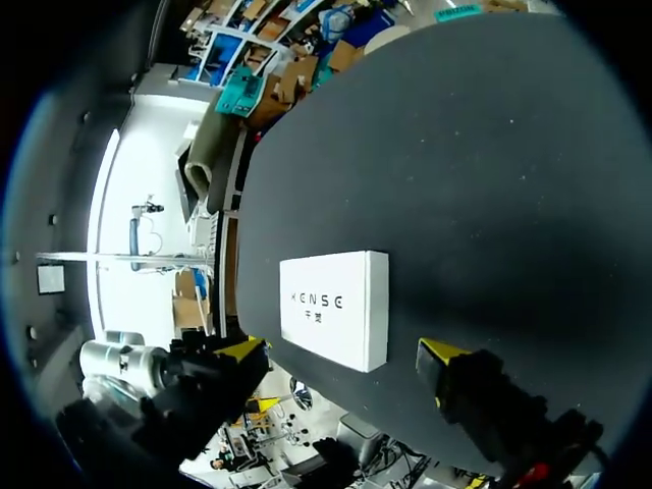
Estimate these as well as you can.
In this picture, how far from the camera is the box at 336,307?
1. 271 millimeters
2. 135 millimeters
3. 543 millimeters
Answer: 1.
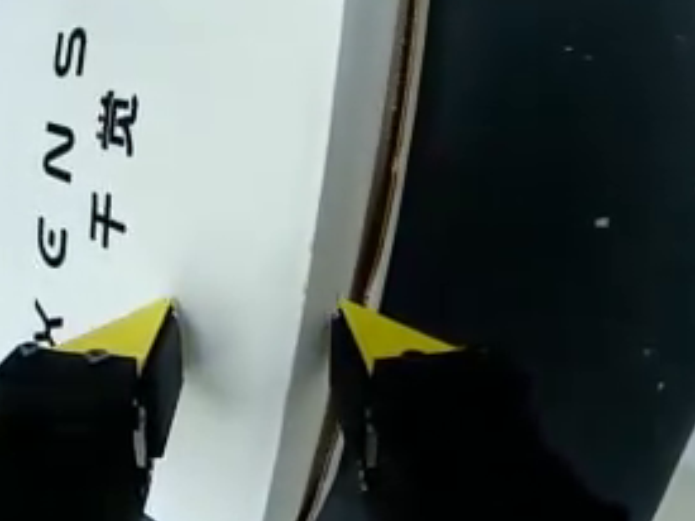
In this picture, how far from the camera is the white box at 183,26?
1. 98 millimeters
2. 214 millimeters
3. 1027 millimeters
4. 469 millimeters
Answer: 1.
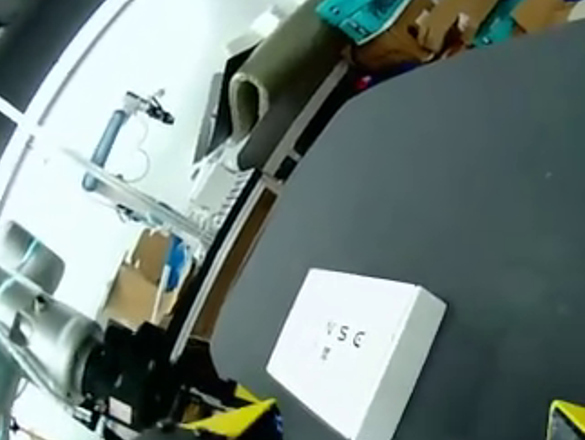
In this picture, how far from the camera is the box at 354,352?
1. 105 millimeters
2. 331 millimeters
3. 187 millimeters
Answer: 2.
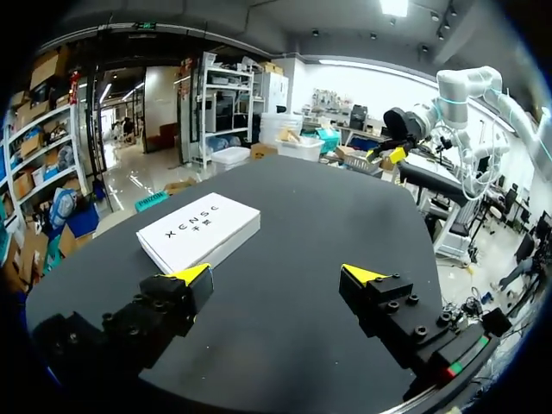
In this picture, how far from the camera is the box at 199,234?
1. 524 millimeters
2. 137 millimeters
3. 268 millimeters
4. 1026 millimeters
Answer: 3.
